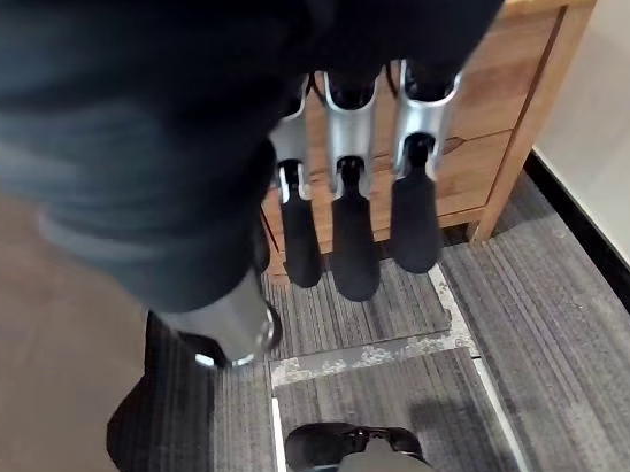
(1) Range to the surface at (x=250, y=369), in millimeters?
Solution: Approx. 731 mm
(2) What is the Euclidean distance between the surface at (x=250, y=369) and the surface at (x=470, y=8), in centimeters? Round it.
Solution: Approx. 75 cm
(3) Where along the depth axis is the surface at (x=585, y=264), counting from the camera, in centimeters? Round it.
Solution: Approx. 80 cm
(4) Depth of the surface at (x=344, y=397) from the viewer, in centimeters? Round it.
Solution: Approx. 69 cm
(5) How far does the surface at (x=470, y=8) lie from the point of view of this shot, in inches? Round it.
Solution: Approx. 3 in
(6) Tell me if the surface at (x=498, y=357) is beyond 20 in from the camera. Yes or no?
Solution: Yes
